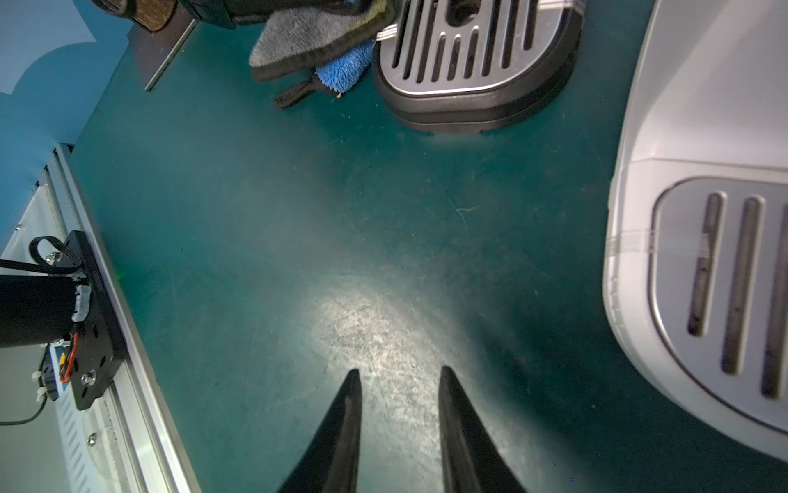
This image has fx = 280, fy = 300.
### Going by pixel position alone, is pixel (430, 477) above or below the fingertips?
Below.

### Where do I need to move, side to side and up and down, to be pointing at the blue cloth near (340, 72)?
Left by 3.9 cm, up by 9.9 cm.

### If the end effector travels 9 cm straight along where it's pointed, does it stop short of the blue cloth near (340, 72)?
Yes.

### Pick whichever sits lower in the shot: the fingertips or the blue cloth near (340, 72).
The fingertips.

